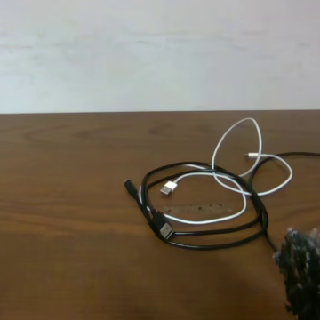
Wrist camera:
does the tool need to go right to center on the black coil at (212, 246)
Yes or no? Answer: yes
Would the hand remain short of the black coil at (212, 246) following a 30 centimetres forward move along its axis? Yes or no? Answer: no
